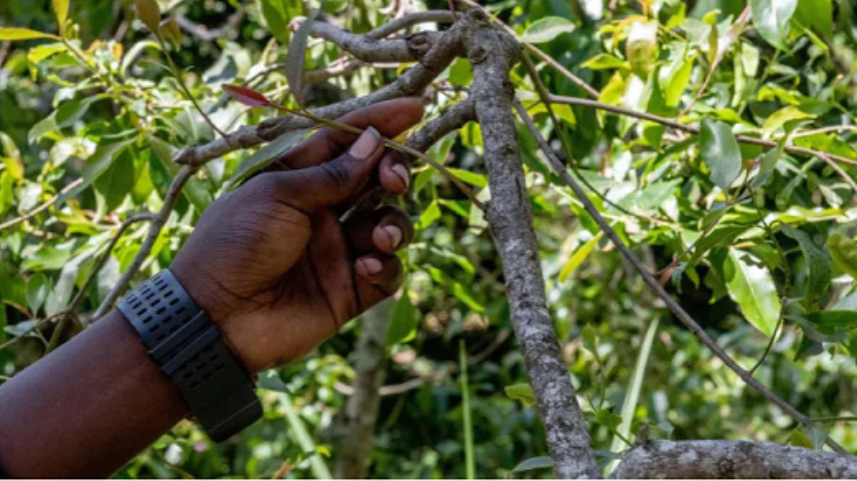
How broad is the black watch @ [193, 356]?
1.1 inches
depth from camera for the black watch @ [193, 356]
30.8 inches
